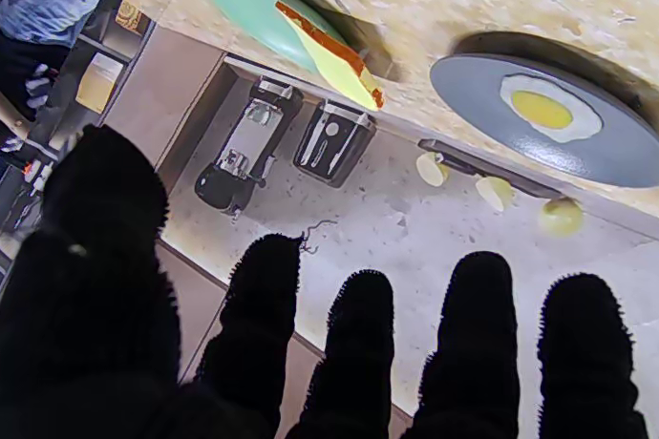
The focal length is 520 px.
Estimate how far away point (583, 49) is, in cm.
29.7
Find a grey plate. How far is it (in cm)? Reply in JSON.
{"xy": [621, 157], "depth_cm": 37.6}
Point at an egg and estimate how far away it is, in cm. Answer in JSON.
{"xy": [548, 107], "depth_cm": 37.3}
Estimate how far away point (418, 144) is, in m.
0.69
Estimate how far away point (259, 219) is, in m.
0.77
